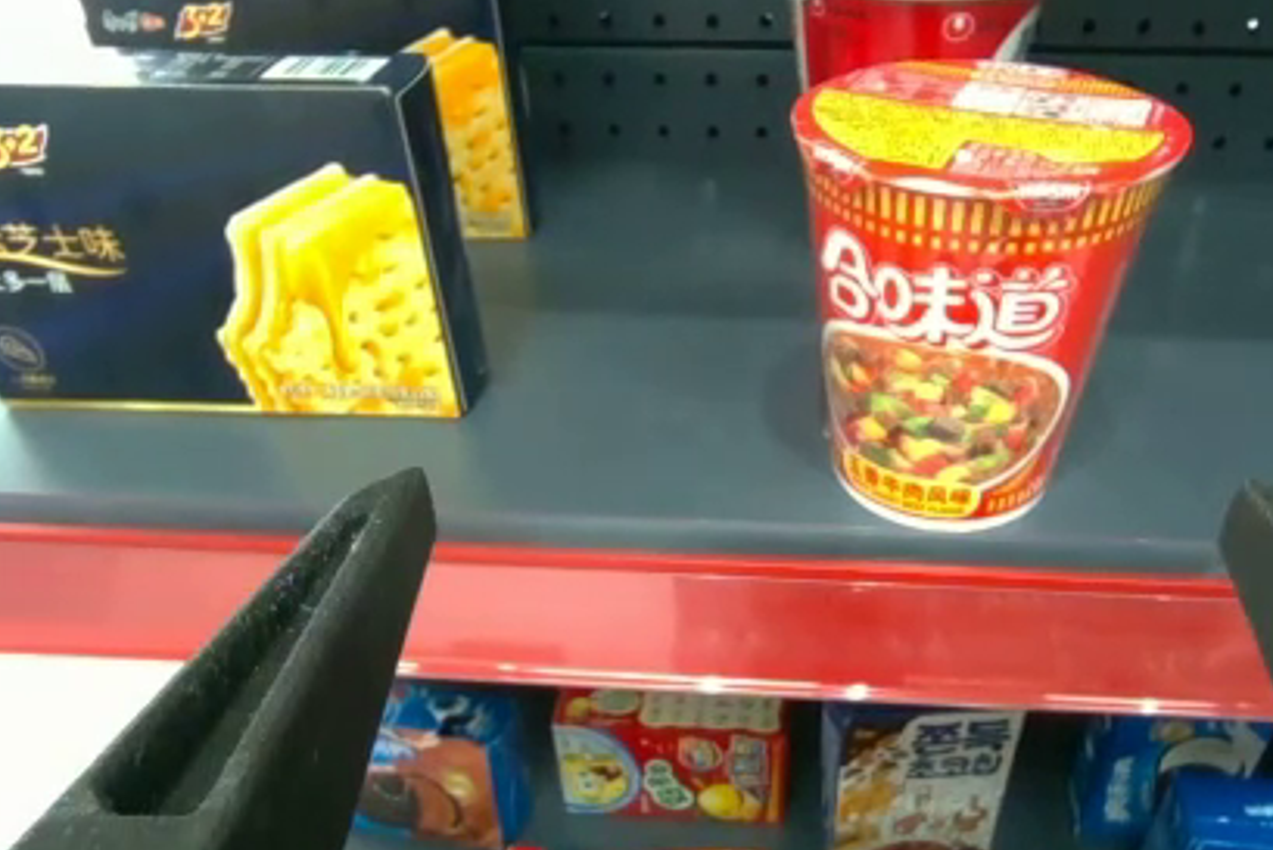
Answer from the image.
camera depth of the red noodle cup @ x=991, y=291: 9.3in
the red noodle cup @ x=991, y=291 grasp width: 3.1in
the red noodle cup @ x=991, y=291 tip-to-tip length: 4.8in
